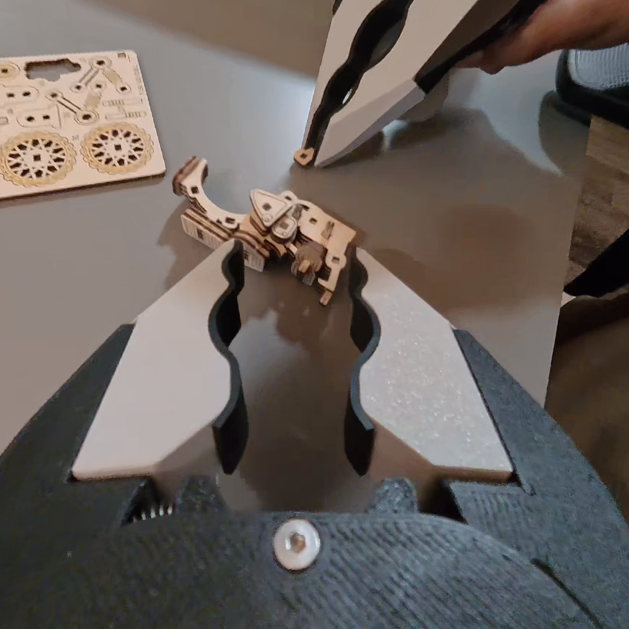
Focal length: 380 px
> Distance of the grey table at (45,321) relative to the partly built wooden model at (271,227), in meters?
0.100 m
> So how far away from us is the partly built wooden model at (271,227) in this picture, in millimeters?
160 mm
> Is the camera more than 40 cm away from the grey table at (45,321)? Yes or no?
no
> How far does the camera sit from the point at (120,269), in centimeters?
16.6 cm
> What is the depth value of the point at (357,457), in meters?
0.083 m
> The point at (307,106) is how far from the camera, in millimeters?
221 mm
